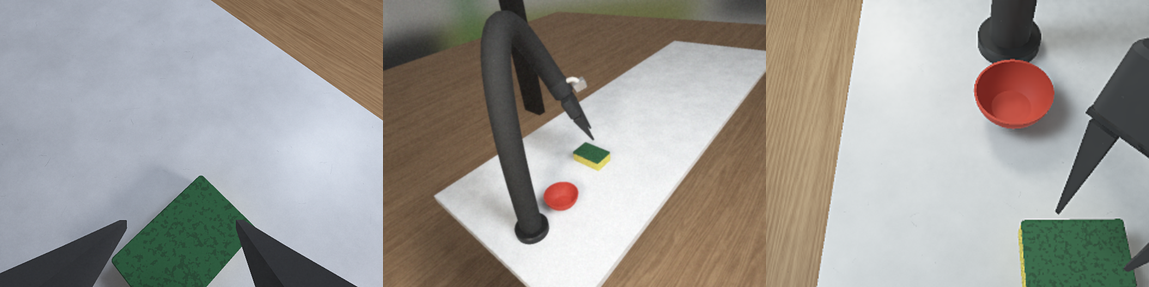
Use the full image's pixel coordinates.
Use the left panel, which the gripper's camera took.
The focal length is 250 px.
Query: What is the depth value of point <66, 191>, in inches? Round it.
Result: ~11 in
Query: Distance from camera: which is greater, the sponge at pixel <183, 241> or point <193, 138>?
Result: point <193, 138>
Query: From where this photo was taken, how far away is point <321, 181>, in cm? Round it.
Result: ~27 cm
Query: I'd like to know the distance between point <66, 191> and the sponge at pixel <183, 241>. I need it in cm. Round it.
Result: ~14 cm
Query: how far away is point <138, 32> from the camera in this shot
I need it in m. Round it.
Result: ~0.36 m
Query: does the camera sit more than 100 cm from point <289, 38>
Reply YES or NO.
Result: YES
